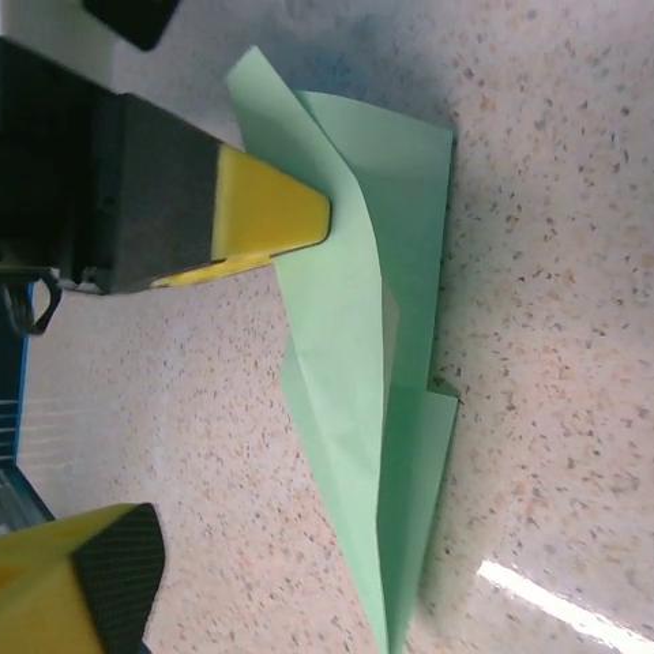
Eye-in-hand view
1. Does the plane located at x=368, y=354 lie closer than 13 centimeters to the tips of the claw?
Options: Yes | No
Yes
